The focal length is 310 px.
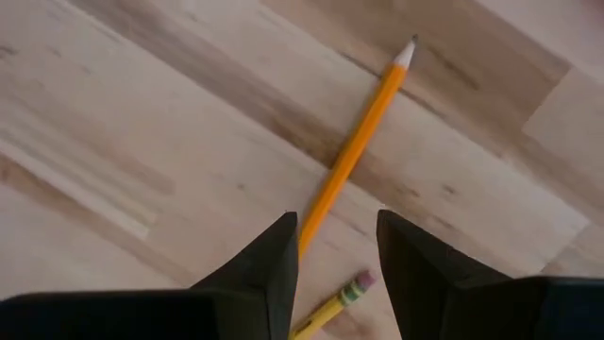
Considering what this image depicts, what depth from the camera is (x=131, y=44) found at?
13.8 cm

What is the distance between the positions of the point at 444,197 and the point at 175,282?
0.144 meters

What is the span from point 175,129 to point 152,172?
2.5cm

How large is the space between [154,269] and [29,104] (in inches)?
4.10

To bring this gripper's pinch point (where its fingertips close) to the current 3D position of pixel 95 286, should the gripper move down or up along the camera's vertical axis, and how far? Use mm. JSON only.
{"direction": "down", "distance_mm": 48}

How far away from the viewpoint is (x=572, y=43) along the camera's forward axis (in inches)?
4.56

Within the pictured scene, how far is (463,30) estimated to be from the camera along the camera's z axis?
0.120 m

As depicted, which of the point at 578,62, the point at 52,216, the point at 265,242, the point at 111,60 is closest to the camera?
the point at 265,242

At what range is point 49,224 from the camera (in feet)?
0.544

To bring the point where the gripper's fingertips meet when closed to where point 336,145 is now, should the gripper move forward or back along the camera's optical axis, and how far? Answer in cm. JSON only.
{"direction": "forward", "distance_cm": 2.7}

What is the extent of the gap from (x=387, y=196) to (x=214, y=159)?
8.2cm

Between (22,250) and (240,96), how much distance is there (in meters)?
0.158

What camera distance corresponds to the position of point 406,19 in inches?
4.78

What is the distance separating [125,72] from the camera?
0.141m

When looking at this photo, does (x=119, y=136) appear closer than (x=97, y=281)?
Yes

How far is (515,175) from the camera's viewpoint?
129mm

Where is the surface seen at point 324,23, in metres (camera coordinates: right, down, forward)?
(0.007, -0.060, 0.126)

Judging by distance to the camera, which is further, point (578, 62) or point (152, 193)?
point (152, 193)

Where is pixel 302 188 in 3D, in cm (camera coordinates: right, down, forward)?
(-0.3, 0.9, 14.3)

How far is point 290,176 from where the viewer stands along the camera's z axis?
0.142 metres

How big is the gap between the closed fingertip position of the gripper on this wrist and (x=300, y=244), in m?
0.042

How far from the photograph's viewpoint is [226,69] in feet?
0.444

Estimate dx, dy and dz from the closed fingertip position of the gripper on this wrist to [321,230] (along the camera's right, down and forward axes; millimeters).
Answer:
(-4, 11, 37)

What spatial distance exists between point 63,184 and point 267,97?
12.0 centimetres

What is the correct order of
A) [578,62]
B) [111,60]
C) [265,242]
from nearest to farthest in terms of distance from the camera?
[265,242] < [578,62] < [111,60]

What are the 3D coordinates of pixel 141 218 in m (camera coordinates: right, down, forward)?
(-0.087, 0.025, 0.158)

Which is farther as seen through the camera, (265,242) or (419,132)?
(419,132)
